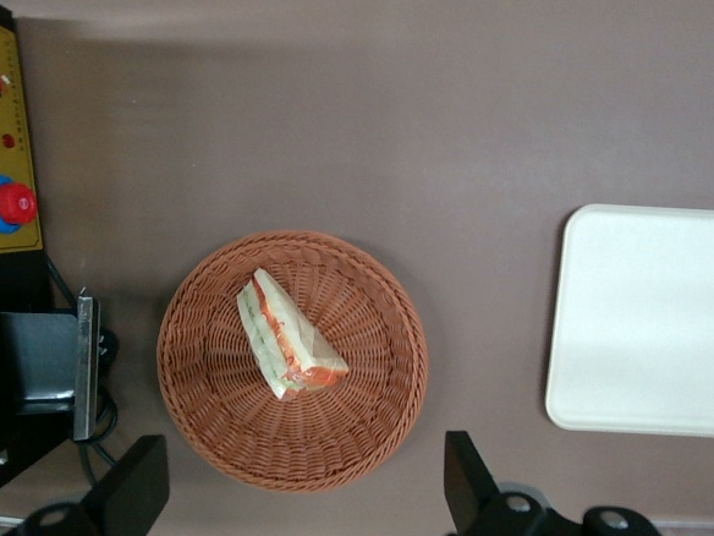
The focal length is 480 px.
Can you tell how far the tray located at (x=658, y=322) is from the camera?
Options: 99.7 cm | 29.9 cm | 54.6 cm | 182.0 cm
54.6 cm

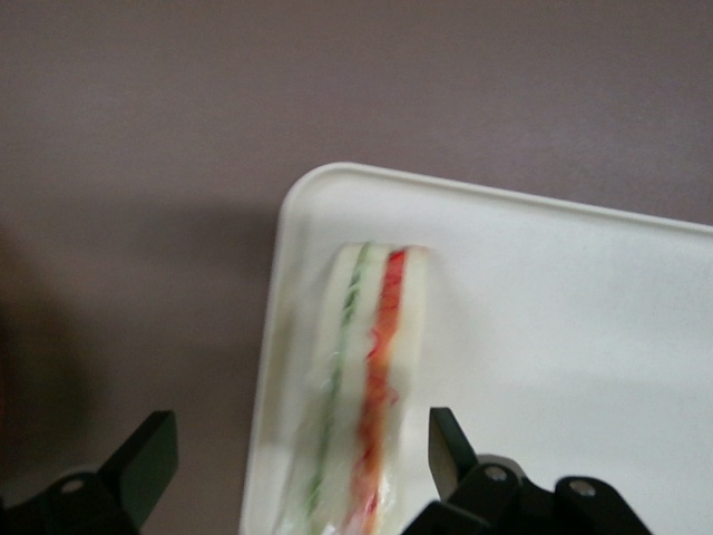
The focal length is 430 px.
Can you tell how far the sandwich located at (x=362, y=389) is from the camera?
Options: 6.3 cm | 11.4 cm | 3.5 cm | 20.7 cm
20.7 cm

